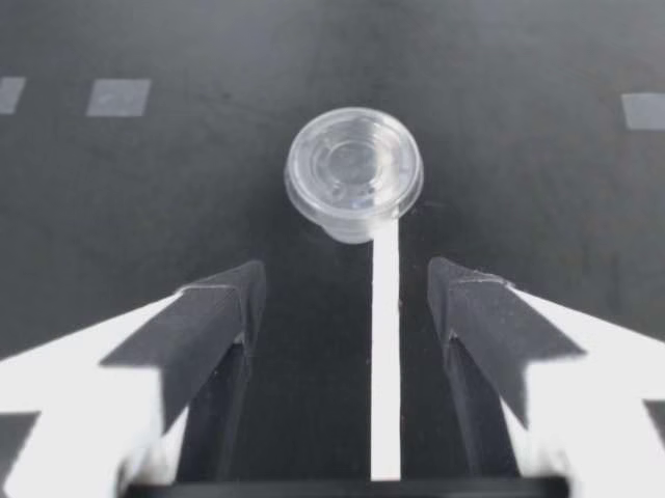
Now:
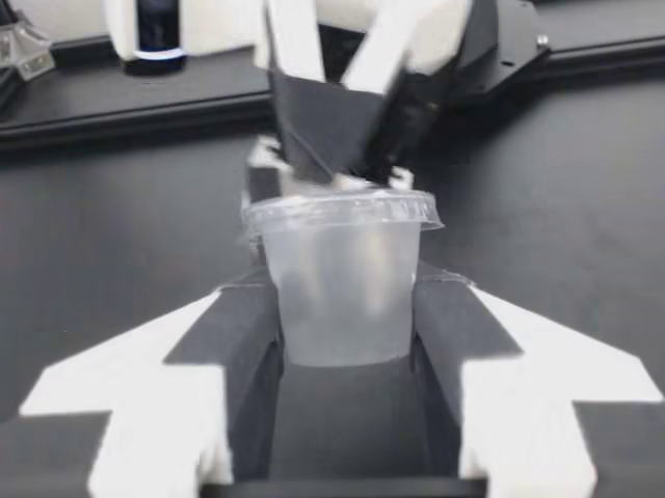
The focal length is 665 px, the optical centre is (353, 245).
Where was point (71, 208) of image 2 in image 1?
out of view
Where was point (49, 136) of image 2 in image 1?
out of view
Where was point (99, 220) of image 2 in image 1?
out of view
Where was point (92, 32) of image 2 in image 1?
out of view
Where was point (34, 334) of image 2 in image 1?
out of view
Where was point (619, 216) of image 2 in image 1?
out of view
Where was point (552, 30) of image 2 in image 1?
out of view
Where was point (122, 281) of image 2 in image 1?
out of view
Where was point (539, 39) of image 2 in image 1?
out of view
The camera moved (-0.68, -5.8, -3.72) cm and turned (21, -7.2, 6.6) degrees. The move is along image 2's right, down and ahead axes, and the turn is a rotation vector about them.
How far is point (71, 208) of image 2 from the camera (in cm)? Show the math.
In image 1: out of view, so can't triangulate
Depth ≈ 49.2 cm
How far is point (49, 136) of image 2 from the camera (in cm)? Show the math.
In image 1: out of view, so can't triangulate
Depth ≈ 57.0 cm
